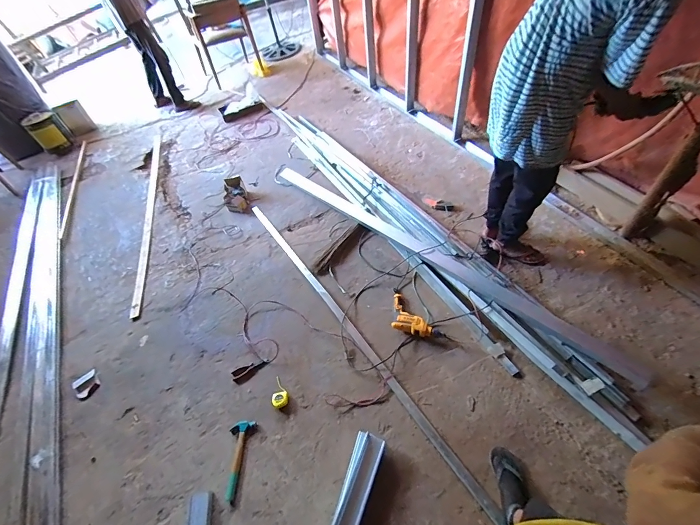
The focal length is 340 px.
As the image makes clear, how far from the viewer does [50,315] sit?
182.1 centimetres

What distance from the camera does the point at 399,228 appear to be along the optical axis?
6.269 ft

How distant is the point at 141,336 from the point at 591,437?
200.6 centimetres

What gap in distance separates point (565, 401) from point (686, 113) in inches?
47.31

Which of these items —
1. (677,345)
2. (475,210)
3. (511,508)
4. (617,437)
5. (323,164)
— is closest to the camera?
(511,508)

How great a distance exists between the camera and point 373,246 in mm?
1899

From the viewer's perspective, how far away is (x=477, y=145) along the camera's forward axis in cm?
232.5

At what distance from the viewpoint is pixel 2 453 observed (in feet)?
4.54

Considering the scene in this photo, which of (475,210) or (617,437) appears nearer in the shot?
(617,437)

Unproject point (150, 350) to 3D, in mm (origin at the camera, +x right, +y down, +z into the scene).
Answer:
(-980, 432, 1647)

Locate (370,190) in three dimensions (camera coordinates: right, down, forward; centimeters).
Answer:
(13.0, -45.6, 212.7)

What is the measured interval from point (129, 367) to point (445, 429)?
146.0cm

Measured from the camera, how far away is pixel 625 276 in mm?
1614

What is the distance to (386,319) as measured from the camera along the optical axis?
160.8 centimetres

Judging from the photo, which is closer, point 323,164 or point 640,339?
point 640,339

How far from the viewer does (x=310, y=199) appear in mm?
2214

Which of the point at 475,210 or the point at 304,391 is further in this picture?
the point at 475,210

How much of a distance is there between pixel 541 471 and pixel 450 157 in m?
1.83

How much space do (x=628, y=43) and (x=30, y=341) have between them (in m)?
2.73

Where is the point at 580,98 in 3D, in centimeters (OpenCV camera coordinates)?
(79.6, -56.7, 115.8)

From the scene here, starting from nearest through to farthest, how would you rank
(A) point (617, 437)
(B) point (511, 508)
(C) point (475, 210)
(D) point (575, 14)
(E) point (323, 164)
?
(D) point (575, 14)
(B) point (511, 508)
(A) point (617, 437)
(C) point (475, 210)
(E) point (323, 164)

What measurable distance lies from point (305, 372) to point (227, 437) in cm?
39.6

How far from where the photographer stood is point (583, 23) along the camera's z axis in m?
0.96
